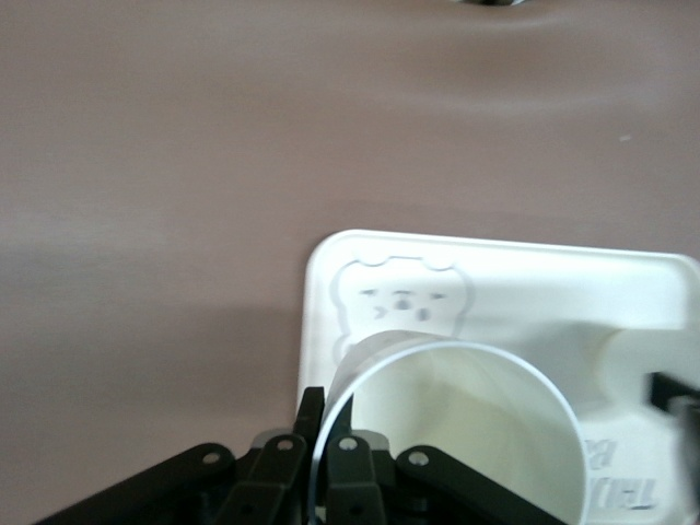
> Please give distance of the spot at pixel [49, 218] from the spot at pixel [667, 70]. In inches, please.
18.4
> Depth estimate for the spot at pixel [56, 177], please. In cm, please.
28.5
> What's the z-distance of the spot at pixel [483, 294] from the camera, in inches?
12.2
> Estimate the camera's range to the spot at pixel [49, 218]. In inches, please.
11.2
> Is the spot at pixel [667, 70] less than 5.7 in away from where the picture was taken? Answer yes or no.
no
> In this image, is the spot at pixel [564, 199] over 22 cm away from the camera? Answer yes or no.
yes
